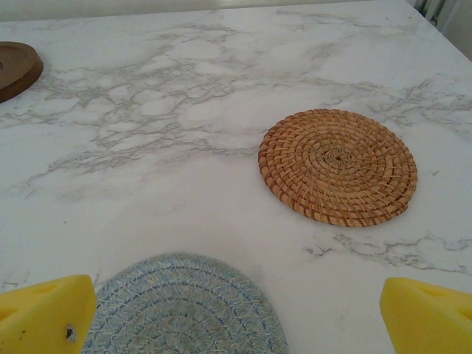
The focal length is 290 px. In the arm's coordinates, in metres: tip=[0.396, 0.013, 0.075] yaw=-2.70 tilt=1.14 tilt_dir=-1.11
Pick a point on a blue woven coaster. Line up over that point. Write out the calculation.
Blue woven coaster: pixel (181, 310)
Spot straight below the gripper: (242, 336)
Error right in the picture: about -0.031 m
Error up in the picture: about 0.012 m
Picture right, in the arm's axes = (cos(yaw), sin(yaw)) = (cos(-2.70), sin(-2.70)) = (-0.904, -0.427)
Picture up, in the arm's axes = (-sin(yaw), cos(yaw)) = (0.427, -0.904)
Move = error right * picture right + error up * picture up = -0.031 * (-0.904, -0.427) + 0.012 * (0.427, -0.904) = (0.033, 0.002) m
New position = tip + move = (0.396, 0.013) + (0.033, 0.002) = (0.429, 0.015) m
Length of the move = sqrt(0.033^2 + 0.002^2) = 0.033 m
Lined up before the move (within 0.02 m)? 0.033 >= 0.02, so no
